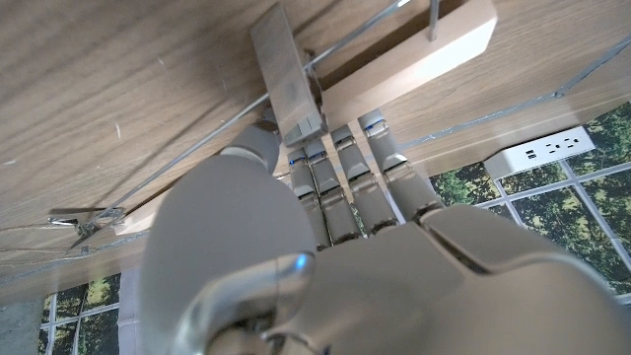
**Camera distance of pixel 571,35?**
13.0 centimetres

